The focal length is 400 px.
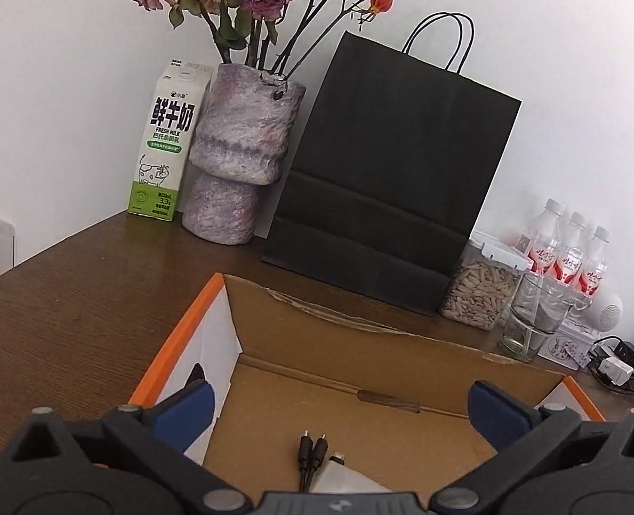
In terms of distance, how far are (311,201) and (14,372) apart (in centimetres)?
39.4

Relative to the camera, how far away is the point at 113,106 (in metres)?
0.595

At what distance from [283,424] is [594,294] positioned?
623 millimetres

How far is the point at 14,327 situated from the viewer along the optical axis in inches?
9.72

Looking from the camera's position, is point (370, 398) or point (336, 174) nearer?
point (370, 398)

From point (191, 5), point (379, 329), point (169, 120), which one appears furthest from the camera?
point (169, 120)

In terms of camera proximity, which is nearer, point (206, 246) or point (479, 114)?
point (479, 114)

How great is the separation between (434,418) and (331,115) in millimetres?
369

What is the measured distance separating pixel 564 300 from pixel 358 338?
0.452 m

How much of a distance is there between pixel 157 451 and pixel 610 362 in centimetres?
72.1

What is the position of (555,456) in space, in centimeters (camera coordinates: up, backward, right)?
(-4.4, -6.9, 5.3)

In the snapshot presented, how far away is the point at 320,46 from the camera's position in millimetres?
536

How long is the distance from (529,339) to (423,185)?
0.879 feet

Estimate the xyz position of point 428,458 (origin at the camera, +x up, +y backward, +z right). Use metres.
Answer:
(-0.152, -0.268, 0.084)

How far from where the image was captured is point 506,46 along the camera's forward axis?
1.714 feet

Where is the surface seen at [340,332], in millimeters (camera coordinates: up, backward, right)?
(-58, -304, 18)

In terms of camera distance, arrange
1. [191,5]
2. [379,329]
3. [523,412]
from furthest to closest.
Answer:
[191,5] > [379,329] > [523,412]

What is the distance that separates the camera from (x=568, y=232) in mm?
576

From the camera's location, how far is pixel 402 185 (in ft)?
1.637

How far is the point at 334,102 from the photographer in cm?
47.8

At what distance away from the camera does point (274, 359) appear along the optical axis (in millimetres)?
313

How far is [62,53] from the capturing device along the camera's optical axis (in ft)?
1.856

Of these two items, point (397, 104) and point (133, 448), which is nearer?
point (133, 448)
